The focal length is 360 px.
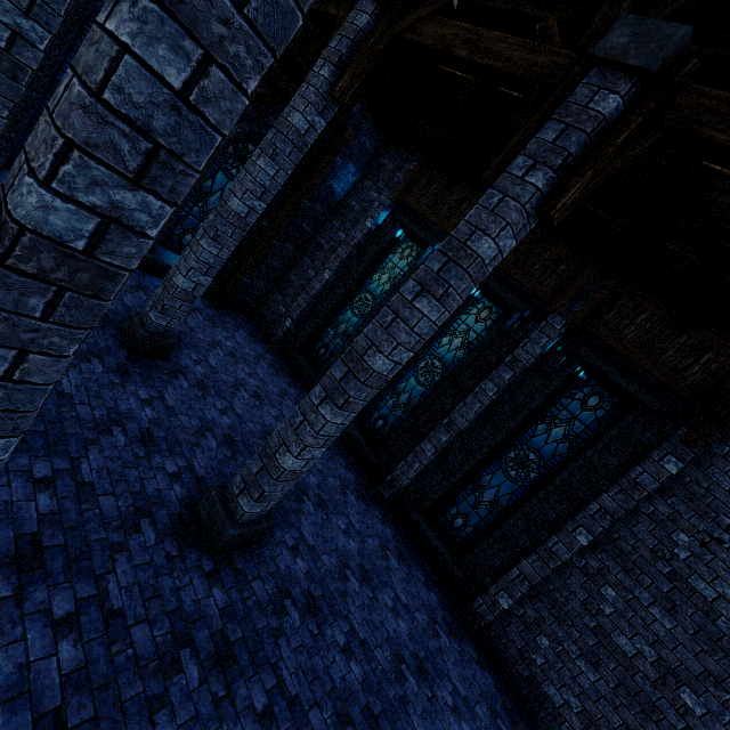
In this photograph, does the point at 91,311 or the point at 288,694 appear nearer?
the point at 91,311

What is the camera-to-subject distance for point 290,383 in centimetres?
1053

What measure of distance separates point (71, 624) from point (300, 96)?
7123mm

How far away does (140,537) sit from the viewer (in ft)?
13.7

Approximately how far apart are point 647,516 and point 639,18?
6886 mm

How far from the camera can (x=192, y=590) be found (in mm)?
4133

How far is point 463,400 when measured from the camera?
8.21 m

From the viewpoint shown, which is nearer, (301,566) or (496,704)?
(301,566)

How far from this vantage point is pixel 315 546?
6.06 meters

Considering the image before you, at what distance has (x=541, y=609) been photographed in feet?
22.2

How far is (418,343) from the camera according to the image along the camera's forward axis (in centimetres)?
420

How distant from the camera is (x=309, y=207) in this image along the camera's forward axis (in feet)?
36.3

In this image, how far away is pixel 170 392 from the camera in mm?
6527

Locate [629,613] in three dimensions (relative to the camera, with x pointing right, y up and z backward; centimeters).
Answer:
(444, -417, -614)

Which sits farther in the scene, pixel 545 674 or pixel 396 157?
pixel 396 157

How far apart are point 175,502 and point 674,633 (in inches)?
312

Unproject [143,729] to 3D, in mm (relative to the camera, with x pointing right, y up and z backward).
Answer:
(-1823, -2995, -3000)

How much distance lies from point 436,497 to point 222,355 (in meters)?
6.11

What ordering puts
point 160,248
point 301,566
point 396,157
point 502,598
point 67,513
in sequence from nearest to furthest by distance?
point 67,513, point 301,566, point 502,598, point 160,248, point 396,157

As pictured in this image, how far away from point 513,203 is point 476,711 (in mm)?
7340

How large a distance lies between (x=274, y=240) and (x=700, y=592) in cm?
1181

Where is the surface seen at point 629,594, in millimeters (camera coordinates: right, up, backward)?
(4476, -3896, -6188)

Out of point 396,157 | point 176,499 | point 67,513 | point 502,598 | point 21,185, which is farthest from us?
point 396,157
